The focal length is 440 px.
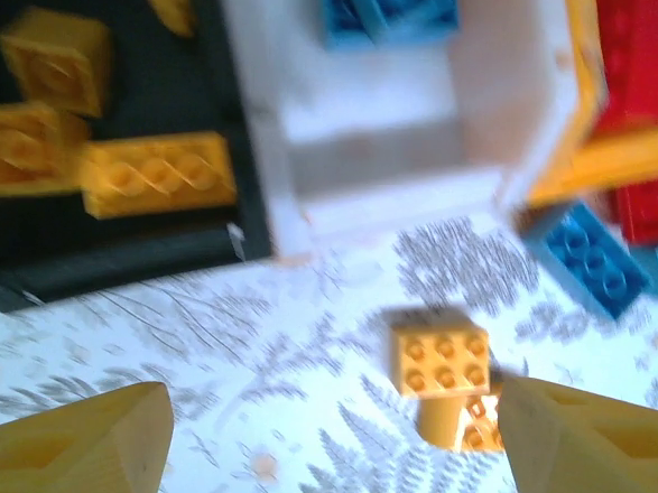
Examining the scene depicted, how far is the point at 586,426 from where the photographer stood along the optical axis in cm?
6.9

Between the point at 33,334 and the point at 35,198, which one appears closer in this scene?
the point at 35,198

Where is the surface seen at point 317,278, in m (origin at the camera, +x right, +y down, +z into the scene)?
(-0.006, 0.017, 0.233)

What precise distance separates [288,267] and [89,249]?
0.09 meters

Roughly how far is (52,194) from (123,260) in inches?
2.22

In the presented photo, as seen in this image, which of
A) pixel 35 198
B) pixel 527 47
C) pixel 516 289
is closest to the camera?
pixel 527 47

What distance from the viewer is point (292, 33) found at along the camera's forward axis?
216mm

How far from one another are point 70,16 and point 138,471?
201mm

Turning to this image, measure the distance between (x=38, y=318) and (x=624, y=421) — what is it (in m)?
0.24

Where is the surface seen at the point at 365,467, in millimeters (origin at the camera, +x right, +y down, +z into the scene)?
(21, 125, 247)

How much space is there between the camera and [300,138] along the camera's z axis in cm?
22.2

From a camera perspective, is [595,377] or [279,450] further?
[595,377]

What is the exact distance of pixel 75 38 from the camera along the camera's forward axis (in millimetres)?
185

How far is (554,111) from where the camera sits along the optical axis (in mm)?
164

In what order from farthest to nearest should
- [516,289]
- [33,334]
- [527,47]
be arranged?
[516,289] → [33,334] → [527,47]

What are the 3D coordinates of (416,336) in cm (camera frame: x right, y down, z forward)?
(4.5, 4.6, 22.4)

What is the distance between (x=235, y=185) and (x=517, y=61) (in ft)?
0.40

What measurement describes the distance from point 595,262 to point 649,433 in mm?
187

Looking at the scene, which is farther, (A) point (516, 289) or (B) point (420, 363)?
(A) point (516, 289)

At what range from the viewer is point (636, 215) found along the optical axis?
232 mm

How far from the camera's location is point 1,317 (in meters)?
0.21

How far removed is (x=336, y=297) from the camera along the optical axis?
0.773ft

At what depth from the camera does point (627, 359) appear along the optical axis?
262 mm
